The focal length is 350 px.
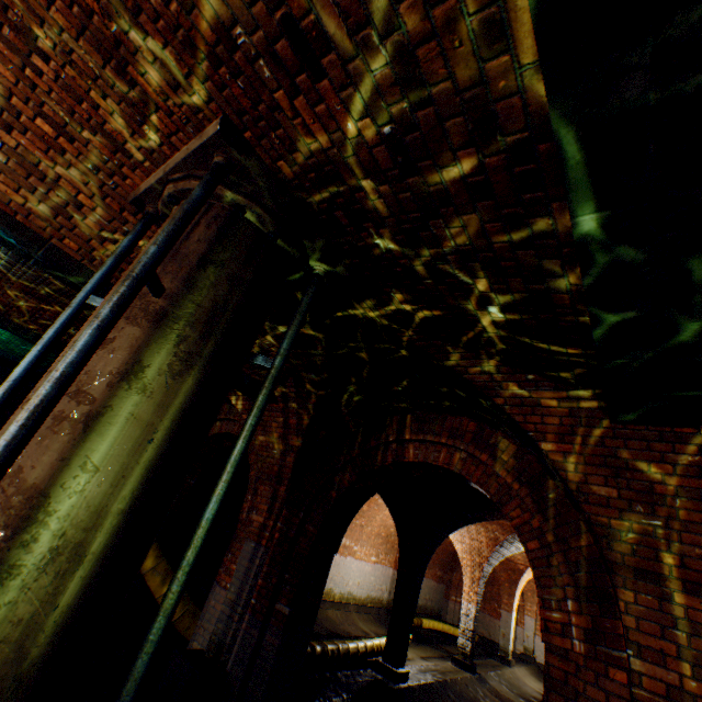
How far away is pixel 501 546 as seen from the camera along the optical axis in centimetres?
1234

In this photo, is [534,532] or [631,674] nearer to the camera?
[631,674]

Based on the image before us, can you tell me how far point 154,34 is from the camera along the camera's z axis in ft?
6.30

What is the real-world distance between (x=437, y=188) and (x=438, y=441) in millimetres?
3760

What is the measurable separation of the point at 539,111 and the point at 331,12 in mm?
959

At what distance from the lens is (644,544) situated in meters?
3.02

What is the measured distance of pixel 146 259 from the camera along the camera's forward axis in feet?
6.33

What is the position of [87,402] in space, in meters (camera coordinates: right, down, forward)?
(-1.39, 0.27, 1.85)

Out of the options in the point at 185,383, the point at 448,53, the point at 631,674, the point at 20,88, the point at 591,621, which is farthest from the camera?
the point at 591,621

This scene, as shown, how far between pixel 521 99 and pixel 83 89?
9.03ft

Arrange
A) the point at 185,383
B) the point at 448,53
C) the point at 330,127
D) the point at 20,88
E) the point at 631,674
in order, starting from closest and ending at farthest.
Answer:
1. the point at 448,53
2. the point at 330,127
3. the point at 185,383
4. the point at 20,88
5. the point at 631,674

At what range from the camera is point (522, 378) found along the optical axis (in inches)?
133

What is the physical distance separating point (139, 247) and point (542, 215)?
3.61 meters

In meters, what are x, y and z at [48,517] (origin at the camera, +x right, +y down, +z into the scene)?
(-1.41, 0.78, 1.64)

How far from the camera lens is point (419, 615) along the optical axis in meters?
18.7

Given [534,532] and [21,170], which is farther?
[534,532]

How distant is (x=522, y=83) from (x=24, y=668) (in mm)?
3173

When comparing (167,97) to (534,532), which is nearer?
(167,97)

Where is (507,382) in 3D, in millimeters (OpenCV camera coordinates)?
(1546, 309, 3473)

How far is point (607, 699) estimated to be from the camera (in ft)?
9.48

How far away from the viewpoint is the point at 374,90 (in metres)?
1.68

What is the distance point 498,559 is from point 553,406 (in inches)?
493

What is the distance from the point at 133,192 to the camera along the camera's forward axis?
9.89ft
